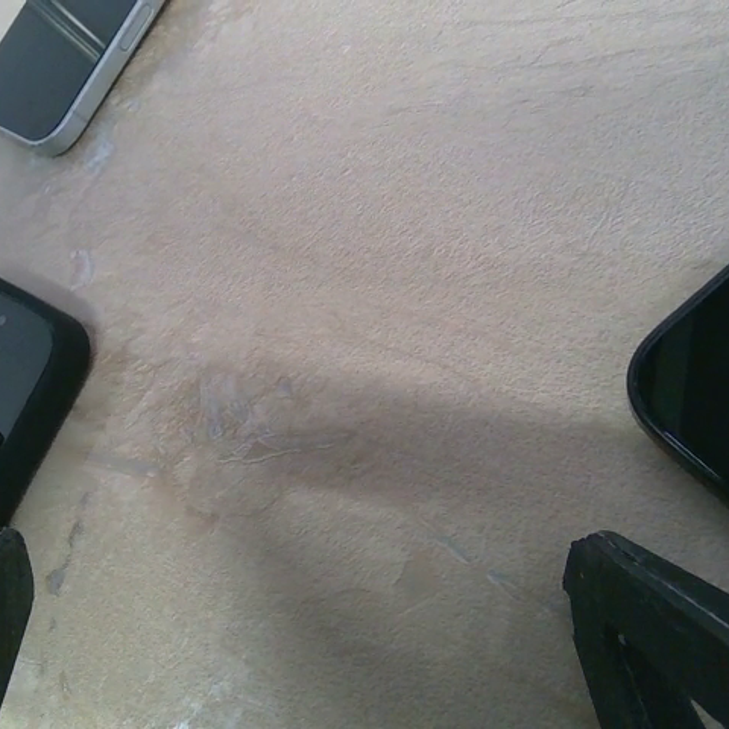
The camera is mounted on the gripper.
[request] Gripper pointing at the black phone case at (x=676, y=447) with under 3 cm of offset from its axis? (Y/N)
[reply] N.
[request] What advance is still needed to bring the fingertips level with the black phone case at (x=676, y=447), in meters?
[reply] Roughly 0.007 m.
